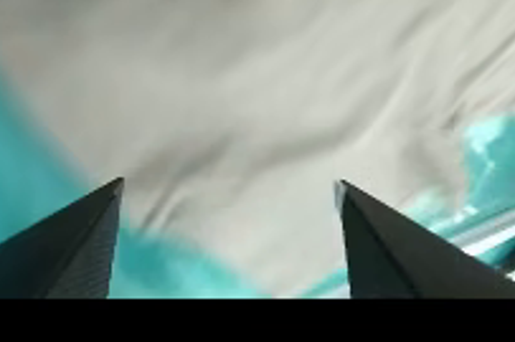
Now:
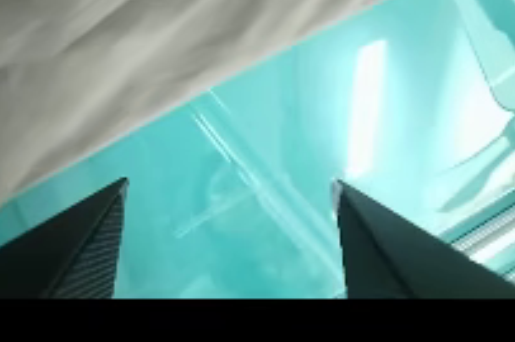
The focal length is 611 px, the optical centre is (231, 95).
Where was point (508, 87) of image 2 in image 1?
out of view
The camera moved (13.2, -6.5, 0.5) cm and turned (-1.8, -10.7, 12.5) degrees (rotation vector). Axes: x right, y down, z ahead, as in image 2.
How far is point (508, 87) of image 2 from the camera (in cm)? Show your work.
In image 1: out of view, so can't triangulate
Estimated depth ≈ 41.3 cm
